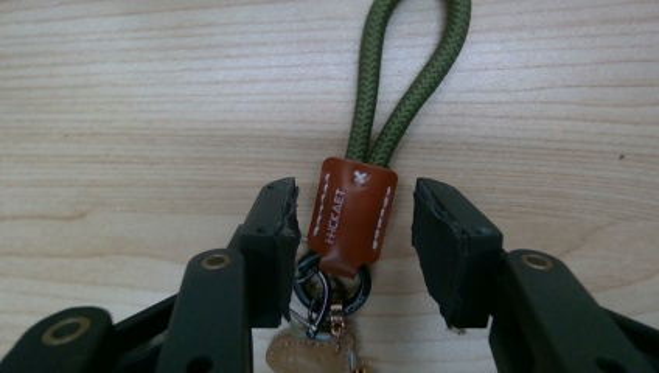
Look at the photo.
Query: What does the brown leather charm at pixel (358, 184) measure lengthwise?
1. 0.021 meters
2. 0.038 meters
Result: 2.
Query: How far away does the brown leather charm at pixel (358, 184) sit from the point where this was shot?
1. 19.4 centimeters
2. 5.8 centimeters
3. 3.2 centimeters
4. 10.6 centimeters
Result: 4.
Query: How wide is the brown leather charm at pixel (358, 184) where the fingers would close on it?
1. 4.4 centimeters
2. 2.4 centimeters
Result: 2.
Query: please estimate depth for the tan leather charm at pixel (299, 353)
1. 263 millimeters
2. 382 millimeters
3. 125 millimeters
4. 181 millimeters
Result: 3.
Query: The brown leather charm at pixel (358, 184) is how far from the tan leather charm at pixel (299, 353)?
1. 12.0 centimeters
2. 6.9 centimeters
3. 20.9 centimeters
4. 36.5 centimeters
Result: 2.
